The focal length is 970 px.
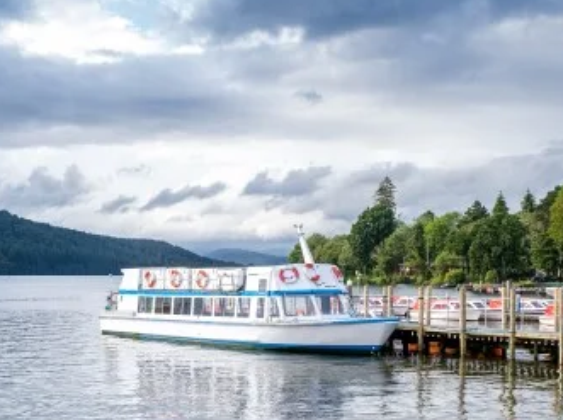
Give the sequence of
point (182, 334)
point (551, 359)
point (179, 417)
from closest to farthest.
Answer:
point (179, 417)
point (551, 359)
point (182, 334)

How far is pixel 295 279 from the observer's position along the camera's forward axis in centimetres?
5503

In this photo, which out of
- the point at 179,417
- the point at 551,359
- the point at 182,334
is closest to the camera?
the point at 179,417

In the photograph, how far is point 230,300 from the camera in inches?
2327

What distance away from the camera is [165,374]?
46680mm

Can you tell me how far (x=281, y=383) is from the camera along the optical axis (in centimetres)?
4340

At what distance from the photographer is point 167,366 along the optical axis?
165ft

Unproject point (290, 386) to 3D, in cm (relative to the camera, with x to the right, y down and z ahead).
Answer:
(38, 781, 4231)

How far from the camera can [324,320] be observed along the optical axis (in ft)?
177

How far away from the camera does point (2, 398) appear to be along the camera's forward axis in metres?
37.3

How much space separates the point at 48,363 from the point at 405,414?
24.6m

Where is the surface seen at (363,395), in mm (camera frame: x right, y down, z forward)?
(3351, 7652, 39788)

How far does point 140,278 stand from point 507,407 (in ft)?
122

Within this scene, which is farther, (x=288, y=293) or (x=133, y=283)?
(x=133, y=283)

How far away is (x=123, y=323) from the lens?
67091mm

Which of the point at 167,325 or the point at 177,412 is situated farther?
the point at 167,325

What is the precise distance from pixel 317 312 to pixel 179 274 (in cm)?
1241

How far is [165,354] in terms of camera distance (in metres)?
56.8

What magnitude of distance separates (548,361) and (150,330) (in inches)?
1025

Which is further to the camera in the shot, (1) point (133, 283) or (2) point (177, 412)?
(1) point (133, 283)

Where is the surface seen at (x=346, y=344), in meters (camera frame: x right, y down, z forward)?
(3.56, 7.49, 53.76)

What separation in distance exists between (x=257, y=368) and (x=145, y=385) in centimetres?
804

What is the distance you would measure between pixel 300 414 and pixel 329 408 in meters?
1.81
